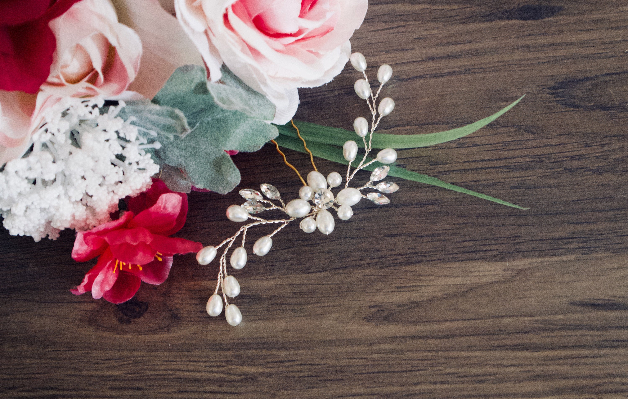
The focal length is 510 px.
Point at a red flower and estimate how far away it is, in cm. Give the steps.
Pixel: (134, 246)
Endpoints: (77, 295), (186, 196)
Apparent span = √((186 − 77)² + (295 − 196)²) = 147 px
Actual span ≈ 5.4 cm
Depth = focal length × actual span / apparent span = 510 × 5.4 / 147 = 18.7 cm
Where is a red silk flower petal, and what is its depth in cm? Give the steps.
Pixel: (96, 239)
Endpoints: (72, 257), (132, 212)
Apparent span = √((132 − 72)² + (257 − 212)²) = 75 px
Actual span ≈ 2.6 cm
Depth = focal length × actual span / apparent span = 510 × 2.6 / 75 = 17.7 cm
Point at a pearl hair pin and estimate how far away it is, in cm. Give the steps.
Pixel: (308, 196)
Endpoints: (208, 313), (392, 102)
Apparent span = √((392 − 208)² + (313 − 102)²) = 280 px
Actual span ≈ 11.0 cm
Depth = focal length × actual span / apparent span = 510 × 11.0 / 280 = 20.0 cm
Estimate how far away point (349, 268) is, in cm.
20.5
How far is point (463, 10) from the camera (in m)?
0.221
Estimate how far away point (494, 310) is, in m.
0.199
